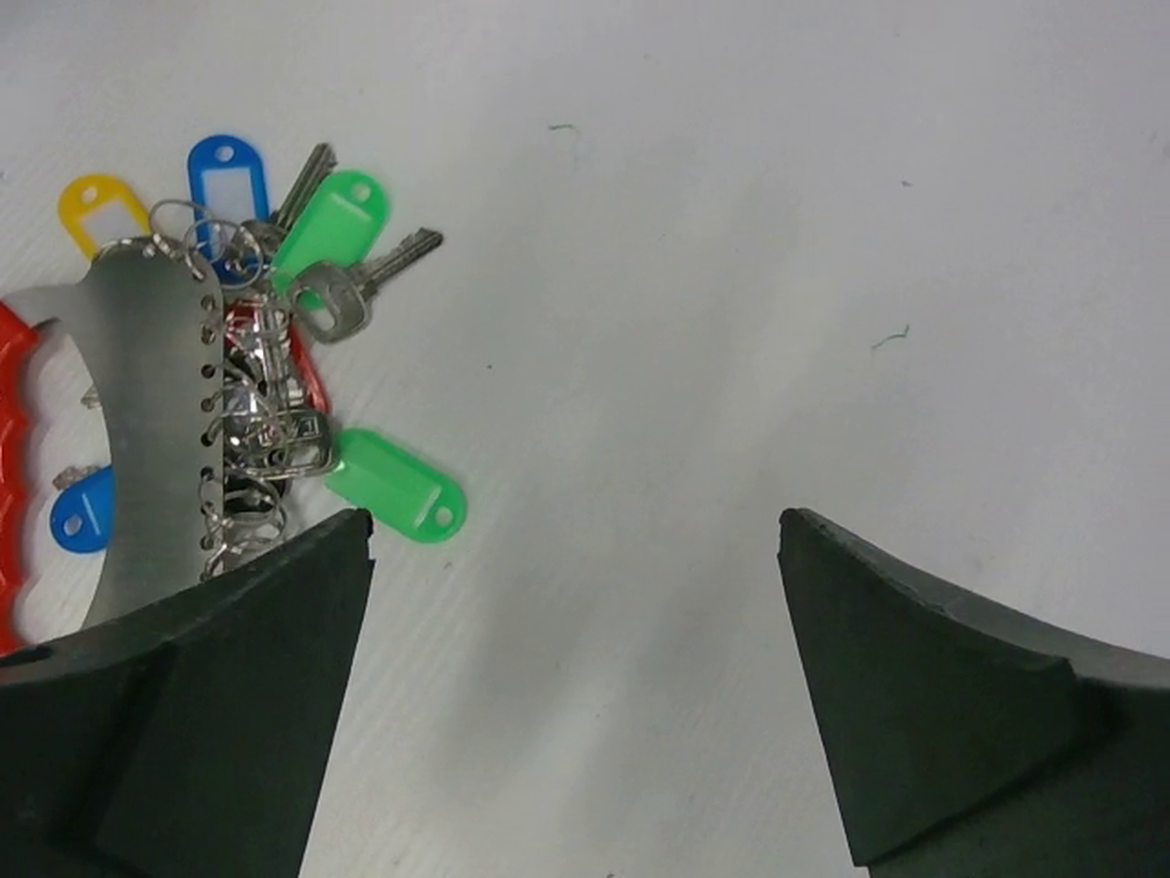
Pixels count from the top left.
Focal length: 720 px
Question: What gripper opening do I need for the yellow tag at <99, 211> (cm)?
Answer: about 2 cm

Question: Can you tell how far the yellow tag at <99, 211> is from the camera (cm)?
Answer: about 22 cm

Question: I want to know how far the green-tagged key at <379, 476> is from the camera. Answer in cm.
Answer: about 22 cm

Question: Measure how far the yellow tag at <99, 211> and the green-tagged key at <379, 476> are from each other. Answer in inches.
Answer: about 5 in

